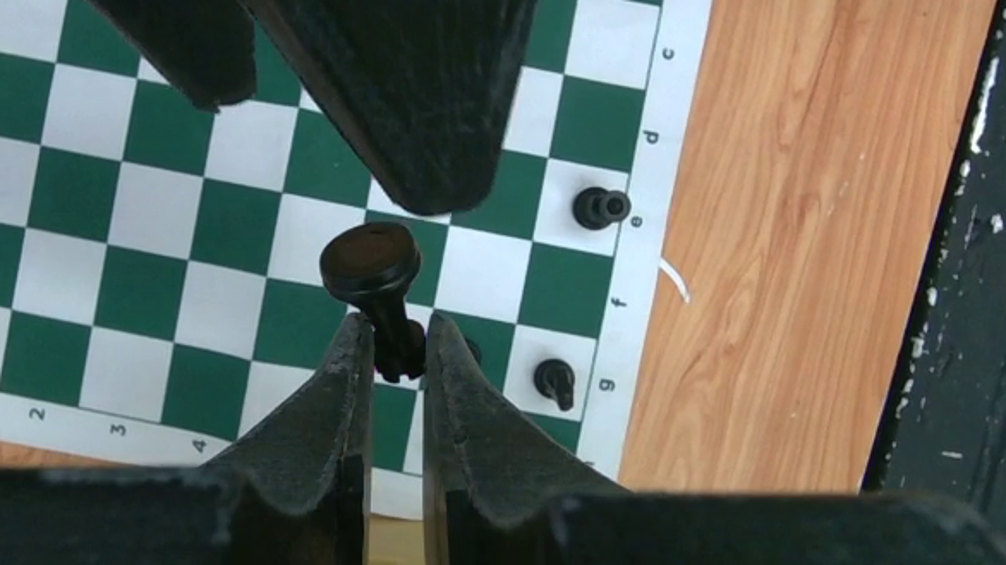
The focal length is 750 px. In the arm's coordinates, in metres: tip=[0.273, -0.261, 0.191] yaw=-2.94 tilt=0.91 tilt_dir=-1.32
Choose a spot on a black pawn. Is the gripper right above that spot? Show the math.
Black pawn: at (555, 373)
Going straight down, the gripper lands at: (422, 290)
Gap right in the image ≈ 0.056 m
Gap up in the image ≈ -0.034 m
Image right, in the arm's axes = (cos(yaw), sin(yaw)) = (cos(-2.94), sin(-2.94)) = (-0.980, -0.200)
Image up, in the arm's axes = (-sin(yaw), cos(yaw)) = (0.200, -0.980)
Move = gap right · image right + gap up · image up = 0.056 · (-0.980, -0.200) + (-0.034) · (0.200, -0.980) = (-0.062, 0.022) m
New position = tip + move = (0.273, -0.261) + (-0.062, 0.022) = (0.211, -0.239) m
Length of the move = √((-0.062)² + 0.022²) = 0.066 m
Lined up (within 0.02 m)? 0.066 ≥ 0.02, so no
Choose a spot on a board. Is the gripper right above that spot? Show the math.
Board: at (110, 315)
Going straight down, the gripper lands at: (422, 290)
Gap right in the image ≈ -0.139 m
Gap up in the image ≈ -0.014 m
Image right, in the arm's axes = (cos(yaw), sin(yaw)) = (cos(-2.94), sin(-2.94)) = (-0.980, -0.200)
Image up, in the arm's axes = (-sin(yaw), cos(yaw)) = (0.200, -0.980)
Move = gap right · image right + gap up · image up = -0.139 · (-0.980, -0.200) + (-0.014) · (0.200, -0.980) = (0.133, 0.042) m
New position = tip + move = (0.273, -0.261) + (0.133, 0.042) = (0.406, -0.219) m
Length of the move = √(0.133² + 0.042²) = 0.139 m
Lined up (within 0.02 m)? 0.139 ≥ 0.02, so no
